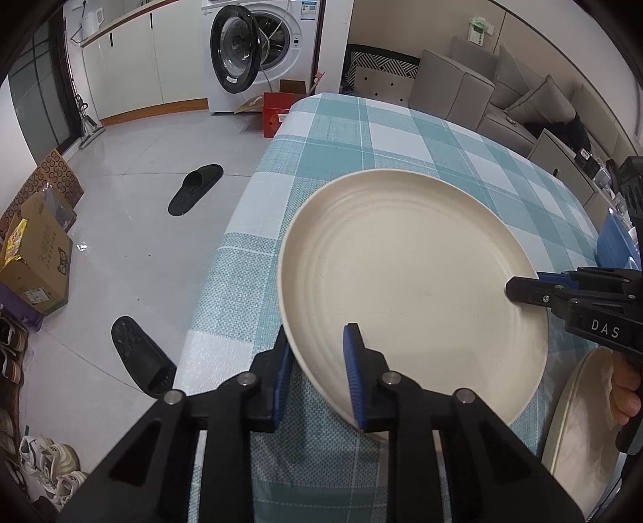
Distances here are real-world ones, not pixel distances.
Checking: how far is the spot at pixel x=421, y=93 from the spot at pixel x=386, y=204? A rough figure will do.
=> ~157 centimetres
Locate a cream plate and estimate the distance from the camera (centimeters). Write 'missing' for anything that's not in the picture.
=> x=410, y=282, 15 centimetres
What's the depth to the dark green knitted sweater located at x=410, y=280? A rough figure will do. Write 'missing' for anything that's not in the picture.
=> missing
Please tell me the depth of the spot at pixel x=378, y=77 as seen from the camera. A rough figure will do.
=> ~134 centimetres
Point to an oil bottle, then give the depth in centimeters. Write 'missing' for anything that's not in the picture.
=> missing
